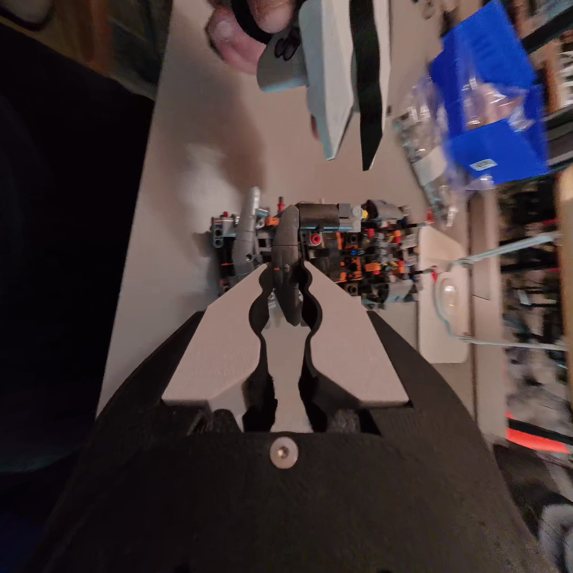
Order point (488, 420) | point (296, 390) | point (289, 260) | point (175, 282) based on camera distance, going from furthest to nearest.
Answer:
point (488, 420)
point (296, 390)
point (175, 282)
point (289, 260)

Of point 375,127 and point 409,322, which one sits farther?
point 409,322

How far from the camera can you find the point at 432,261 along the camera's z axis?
411 millimetres

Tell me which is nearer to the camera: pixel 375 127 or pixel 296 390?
pixel 375 127

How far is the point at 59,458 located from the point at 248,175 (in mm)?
409

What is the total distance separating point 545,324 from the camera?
2463mm

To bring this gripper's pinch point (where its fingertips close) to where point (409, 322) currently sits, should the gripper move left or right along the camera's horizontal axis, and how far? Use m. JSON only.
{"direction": "right", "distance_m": 0.183}

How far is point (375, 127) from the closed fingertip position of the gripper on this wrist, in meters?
0.11

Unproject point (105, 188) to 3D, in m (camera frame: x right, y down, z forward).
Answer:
(-0.200, -0.108, 0.266)

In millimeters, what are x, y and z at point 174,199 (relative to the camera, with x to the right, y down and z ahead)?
(-89, -69, 191)

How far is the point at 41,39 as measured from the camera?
0.48 metres

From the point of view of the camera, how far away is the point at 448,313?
411 mm

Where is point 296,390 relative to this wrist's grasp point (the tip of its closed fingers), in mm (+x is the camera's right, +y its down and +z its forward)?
(10, 120, 89)

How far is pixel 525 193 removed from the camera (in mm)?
3165

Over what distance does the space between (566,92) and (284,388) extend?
2385 millimetres

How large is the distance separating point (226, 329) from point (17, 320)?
10.33 inches

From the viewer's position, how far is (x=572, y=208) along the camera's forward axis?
0.28 m

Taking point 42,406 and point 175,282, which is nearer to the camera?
point 175,282

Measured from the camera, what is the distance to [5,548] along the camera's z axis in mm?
456

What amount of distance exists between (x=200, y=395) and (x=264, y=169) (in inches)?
9.05

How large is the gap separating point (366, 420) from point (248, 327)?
0.05 m

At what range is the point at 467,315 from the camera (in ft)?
1.56

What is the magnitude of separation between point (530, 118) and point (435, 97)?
0.31 metres

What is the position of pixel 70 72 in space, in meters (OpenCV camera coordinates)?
(-0.239, -0.237, 0.266)

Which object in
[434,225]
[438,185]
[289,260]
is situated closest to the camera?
[289,260]

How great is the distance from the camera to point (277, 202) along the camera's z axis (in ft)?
0.81

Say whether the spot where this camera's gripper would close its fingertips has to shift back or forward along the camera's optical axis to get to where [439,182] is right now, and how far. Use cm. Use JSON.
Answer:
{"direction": "forward", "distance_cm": 25.2}
